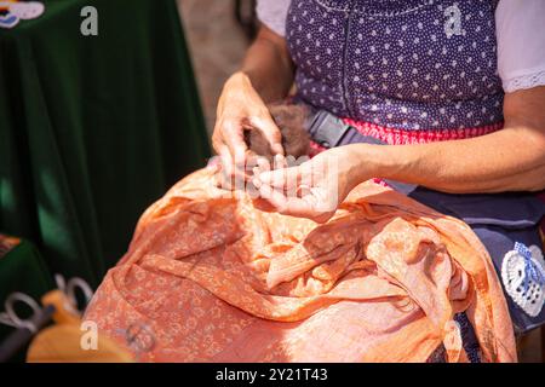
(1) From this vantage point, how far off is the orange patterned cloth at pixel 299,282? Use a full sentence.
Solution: The distance from the camera to the orange patterned cloth at pixel 299,282 is 1868mm.
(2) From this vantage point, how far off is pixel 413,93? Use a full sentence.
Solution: The distance from the camera to pixel 413,93 is 1944mm.
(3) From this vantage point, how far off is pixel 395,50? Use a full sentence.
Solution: The distance from the camera to pixel 395,50 is 1921mm.
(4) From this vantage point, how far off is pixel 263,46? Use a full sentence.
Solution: The distance from the camera to pixel 263,46 is 2238mm.
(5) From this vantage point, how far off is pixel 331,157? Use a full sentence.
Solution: The distance from the camera to pixel 331,157 is 1810mm.
